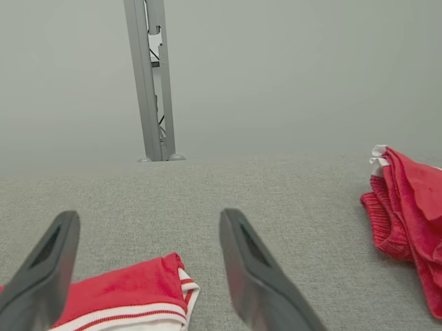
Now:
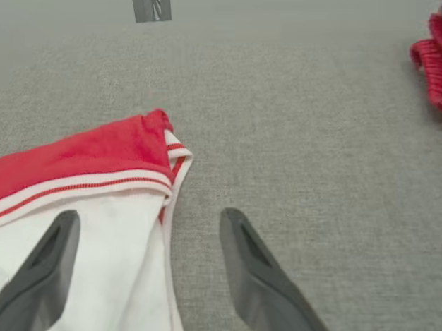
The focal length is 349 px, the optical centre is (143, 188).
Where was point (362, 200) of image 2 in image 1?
[325, 324]
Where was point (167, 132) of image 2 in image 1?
[180, 270]
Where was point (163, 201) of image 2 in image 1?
[180, 328]
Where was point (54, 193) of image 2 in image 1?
[104, 321]
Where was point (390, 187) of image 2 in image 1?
[345, 314]
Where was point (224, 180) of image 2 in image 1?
[224, 308]
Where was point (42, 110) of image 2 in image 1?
[82, 245]
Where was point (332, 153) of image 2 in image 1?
[302, 286]
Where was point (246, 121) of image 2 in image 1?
hidden
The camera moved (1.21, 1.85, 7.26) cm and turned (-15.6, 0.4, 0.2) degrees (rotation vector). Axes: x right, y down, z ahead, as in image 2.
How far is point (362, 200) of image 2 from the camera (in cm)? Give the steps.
Match in image 1: (325, 324)
Lens distortion: small
Corrected for the turn = (325, 324) rotated by (15.6, -0.4, -0.2) degrees = (311, 222)
Disparity in x = 311 - 362 = -51 px
Pixels from centre = 311 - 143 = 168 px
Depth = (focal length * move right - pixels from centre * move ahead) / disparity = (349 * 1.21 - 168 * 7.26) / (-51) = (422.29 - 1219.68) / (-51) = -797.39 / (-51) = 15.6 cm
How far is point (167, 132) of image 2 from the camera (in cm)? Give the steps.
Match in image 1: (180, 270)
Lens distortion: small
Corrected for the turn = (180, 270) rotated by (15.6, -0.4, -0.2) degrees = (177, 173)
Disparity in y = 173 - 132 = 41 px
Pixels from centre = 173 - 188 = -15 px
Depth = (focal length * move down - pixels from centre * move ahead) / disparity = (349 * 1.85 - (-15) * 7.26) / 41 = (645.65 - (-108.9)) / 41 = 754.55 / 41 = 18.4 cm
